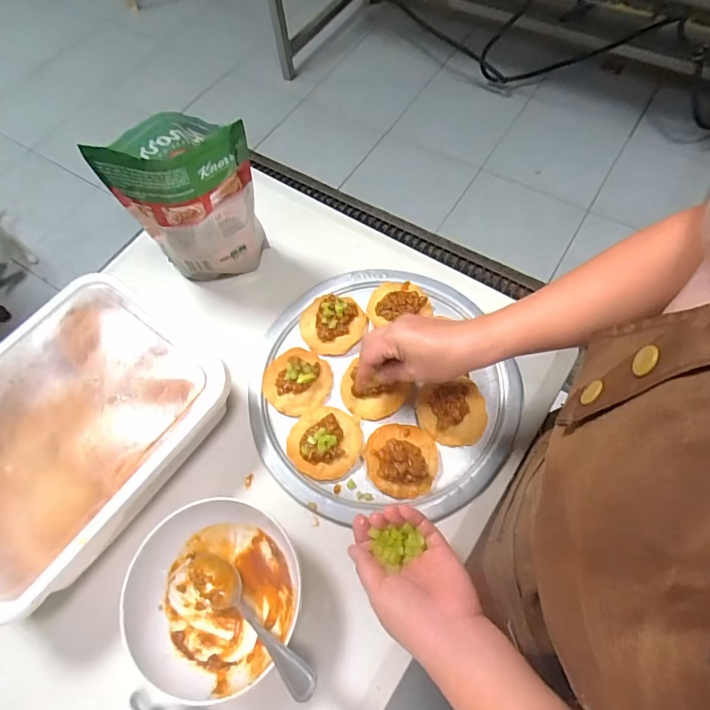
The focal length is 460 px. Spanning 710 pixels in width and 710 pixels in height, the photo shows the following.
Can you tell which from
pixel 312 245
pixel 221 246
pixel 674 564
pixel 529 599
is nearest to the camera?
pixel 674 564

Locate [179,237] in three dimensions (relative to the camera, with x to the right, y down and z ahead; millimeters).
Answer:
(-210, -140, 543)

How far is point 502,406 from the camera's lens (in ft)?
1.705

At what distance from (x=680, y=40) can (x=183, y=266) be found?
225.0 cm

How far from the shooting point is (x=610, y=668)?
0.586 ft

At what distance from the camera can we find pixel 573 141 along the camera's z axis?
1.717m

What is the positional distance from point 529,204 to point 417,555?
157.0cm

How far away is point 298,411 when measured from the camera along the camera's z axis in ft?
1.737

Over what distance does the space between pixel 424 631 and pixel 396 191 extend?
1.742m

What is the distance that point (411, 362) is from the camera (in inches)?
16.66

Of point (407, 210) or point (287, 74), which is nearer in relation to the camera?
point (407, 210)

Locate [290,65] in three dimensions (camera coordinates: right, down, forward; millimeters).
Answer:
(-326, -1461, 2301)

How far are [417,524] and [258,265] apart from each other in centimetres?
39.4

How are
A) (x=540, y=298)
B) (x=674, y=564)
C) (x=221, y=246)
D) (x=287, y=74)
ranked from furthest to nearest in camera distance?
(x=287, y=74) > (x=221, y=246) > (x=540, y=298) > (x=674, y=564)

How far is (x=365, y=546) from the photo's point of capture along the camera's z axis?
1.374 ft

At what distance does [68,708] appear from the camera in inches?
17.18

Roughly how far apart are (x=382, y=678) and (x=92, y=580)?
311 millimetres

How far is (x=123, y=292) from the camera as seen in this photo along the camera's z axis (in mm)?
542

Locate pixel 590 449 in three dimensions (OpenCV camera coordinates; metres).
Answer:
(0.120, 0.048, 0.232)

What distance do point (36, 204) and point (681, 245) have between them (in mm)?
2218

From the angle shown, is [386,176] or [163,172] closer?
[163,172]

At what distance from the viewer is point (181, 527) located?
44.3 cm
